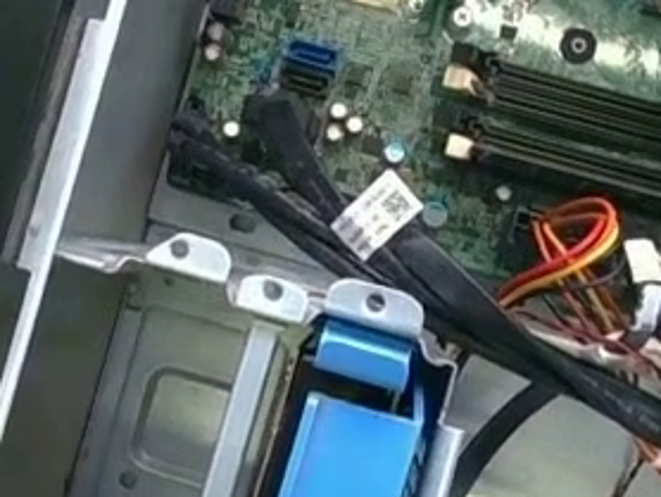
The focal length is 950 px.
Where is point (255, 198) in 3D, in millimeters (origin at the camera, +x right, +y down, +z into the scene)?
(-20, -14, 255)

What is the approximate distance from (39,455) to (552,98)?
189 millimetres

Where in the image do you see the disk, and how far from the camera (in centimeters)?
(355,476), 16.8 centimeters

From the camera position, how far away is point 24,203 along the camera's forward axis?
6.21 inches

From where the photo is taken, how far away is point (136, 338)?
0.326 m

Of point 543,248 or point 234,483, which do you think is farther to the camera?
point 543,248

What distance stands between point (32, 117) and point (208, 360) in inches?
7.12

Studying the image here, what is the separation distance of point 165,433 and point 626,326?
0.524 feet

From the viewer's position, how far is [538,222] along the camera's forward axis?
0.280 meters

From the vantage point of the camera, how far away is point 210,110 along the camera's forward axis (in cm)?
30.9

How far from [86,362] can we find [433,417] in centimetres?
15.4

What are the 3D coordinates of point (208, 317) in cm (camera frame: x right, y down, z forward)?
(-4.2, 2.3, 32.5)

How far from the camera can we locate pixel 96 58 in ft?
0.525

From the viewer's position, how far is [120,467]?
325 mm

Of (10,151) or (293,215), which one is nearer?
(10,151)

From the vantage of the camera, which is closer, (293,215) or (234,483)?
(234,483)

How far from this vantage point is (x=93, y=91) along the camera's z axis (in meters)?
0.160

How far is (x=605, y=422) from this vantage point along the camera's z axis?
1.059ft
